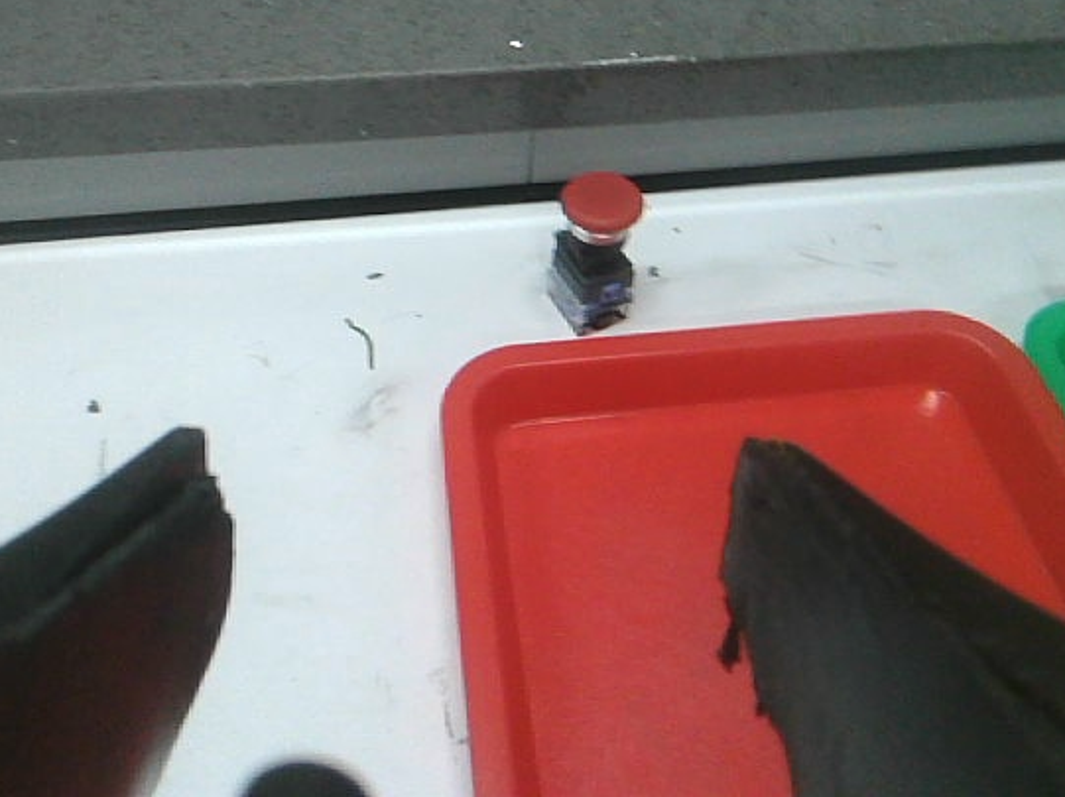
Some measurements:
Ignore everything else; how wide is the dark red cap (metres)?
0.036
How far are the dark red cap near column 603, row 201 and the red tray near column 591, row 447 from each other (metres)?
0.111
